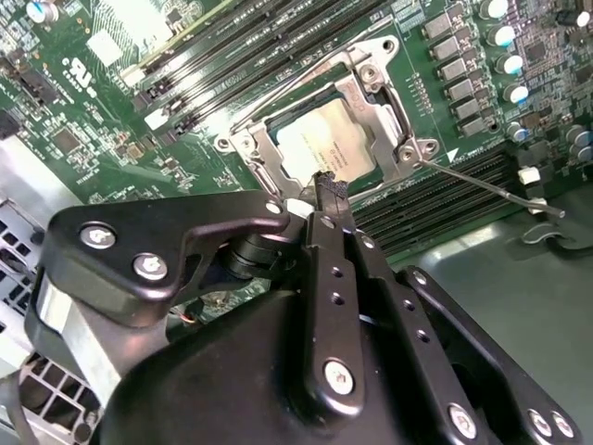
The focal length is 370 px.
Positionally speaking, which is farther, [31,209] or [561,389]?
[31,209]

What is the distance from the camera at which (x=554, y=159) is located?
194 millimetres

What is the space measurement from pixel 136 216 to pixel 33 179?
193 mm

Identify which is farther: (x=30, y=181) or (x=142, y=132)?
(x=30, y=181)

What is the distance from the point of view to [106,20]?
16.5 cm

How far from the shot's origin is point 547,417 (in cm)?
8.1

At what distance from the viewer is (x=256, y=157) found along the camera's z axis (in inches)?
7.70

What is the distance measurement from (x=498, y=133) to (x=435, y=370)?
0.511 ft

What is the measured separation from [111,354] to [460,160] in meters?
0.19

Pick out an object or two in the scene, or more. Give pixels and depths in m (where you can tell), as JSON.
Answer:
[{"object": "thin silvery cpu cover", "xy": [358, 98], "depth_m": 0.166}, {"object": "flat silver-grey cpu", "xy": [324, 143], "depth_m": 0.185}, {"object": "thin silver wire locking lever", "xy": [491, 190]}]

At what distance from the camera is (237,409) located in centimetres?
5.7

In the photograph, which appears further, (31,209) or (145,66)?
(31,209)

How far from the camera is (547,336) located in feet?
0.52

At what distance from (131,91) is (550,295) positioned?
0.742 feet

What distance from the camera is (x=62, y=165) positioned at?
0.20 m

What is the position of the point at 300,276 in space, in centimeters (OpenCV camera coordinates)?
(0.1, 1.5, 9.6)

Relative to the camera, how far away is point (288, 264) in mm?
115

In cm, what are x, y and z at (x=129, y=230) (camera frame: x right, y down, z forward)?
(-3.5, 0.2, 7.6)
